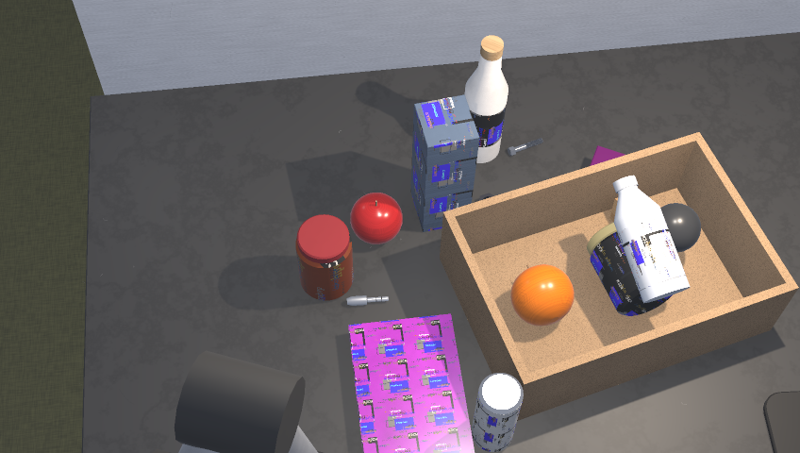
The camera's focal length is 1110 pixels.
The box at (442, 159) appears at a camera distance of 143 centimetres.
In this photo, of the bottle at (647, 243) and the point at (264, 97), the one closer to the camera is the bottle at (647, 243).
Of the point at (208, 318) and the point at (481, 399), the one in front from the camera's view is the point at (481, 399).
